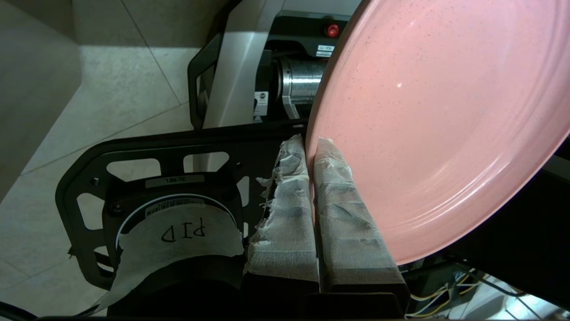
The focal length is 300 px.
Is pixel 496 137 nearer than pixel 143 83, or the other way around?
pixel 496 137

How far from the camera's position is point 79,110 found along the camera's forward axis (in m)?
0.78

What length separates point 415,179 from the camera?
0.21 m

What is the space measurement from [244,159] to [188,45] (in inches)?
26.94

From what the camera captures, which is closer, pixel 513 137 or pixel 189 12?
pixel 513 137

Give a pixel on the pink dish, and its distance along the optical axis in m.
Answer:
(438, 125), 0.194 m

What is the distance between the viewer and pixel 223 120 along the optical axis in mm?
660

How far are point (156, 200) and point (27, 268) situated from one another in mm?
1135

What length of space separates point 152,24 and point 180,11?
0.08 m

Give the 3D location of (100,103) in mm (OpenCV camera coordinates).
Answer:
(-495, -151, 787)

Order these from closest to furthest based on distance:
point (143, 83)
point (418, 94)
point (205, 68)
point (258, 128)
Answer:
point (418, 94)
point (258, 128)
point (205, 68)
point (143, 83)

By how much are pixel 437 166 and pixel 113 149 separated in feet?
0.74

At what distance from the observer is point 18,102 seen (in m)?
0.38

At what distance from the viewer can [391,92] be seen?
0.16 metres

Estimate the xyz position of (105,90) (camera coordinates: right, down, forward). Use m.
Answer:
(-0.472, -0.185, 0.773)

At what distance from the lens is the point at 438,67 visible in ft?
0.55

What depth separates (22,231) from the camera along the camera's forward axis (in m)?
0.89

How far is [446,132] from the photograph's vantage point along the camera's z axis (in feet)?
0.66
